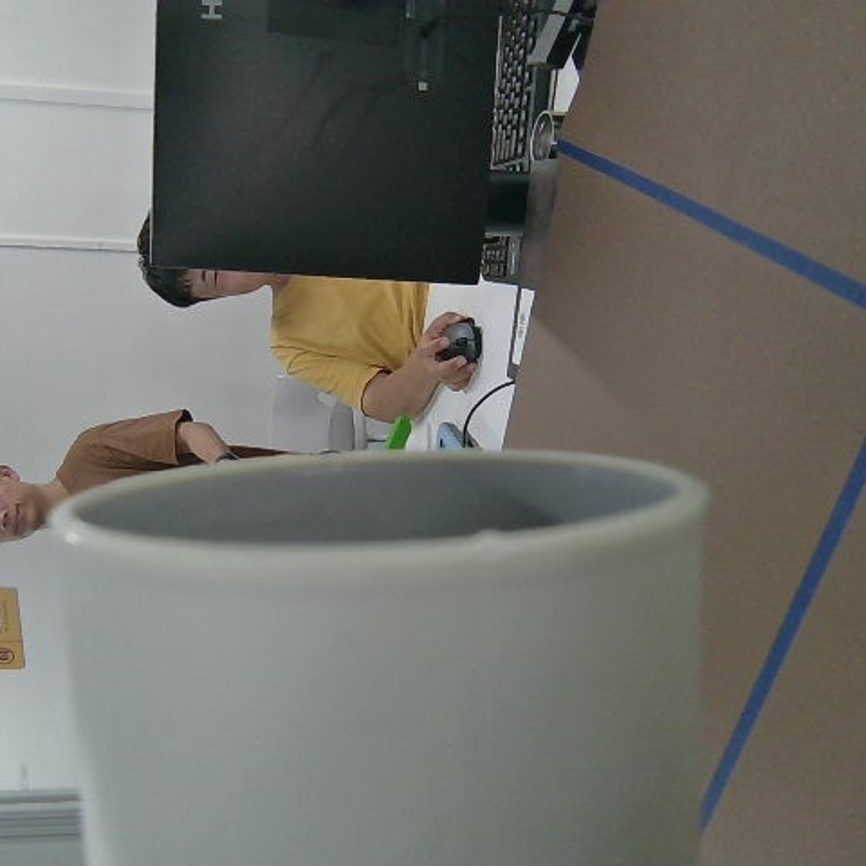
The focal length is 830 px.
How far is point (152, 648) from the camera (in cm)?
10.7
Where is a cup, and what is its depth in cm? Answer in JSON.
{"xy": [367, 657], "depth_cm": 10.2}
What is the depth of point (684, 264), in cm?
52.6
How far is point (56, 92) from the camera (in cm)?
238.3
